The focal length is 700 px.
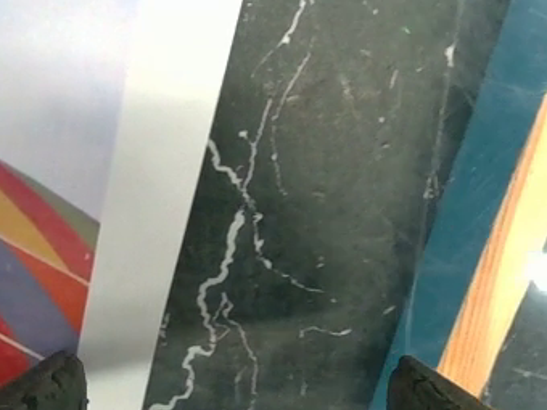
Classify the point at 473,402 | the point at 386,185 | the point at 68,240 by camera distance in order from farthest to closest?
the point at 386,185
the point at 68,240
the point at 473,402

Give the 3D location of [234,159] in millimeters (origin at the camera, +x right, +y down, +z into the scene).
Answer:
(-8, -9, 141)

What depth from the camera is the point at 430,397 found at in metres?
0.116

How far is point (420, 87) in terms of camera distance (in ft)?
0.481

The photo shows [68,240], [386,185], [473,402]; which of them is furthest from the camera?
[386,185]

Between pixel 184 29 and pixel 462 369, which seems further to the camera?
pixel 462 369

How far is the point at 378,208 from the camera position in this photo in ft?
0.514

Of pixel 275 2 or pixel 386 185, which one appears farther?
pixel 386 185

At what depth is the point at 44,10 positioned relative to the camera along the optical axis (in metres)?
0.116

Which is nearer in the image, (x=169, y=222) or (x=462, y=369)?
(x=169, y=222)

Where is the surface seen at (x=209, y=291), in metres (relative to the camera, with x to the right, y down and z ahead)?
(-0.014, 0.019, 0.153)

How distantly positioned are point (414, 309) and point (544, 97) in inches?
2.21

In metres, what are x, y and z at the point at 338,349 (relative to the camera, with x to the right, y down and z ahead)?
(0.016, 0.036, 0.172)

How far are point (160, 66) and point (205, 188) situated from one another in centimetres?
2.7

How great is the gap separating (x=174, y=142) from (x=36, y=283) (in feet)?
0.131

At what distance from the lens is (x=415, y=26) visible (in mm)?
140

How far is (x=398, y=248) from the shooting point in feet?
0.535

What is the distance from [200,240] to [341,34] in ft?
0.163

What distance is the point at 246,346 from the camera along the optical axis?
0.163 metres

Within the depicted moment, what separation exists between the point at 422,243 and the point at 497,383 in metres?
0.058

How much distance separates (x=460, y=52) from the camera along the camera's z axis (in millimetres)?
146

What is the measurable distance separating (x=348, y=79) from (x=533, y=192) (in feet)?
0.161

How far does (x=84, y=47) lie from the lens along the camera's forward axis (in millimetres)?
120
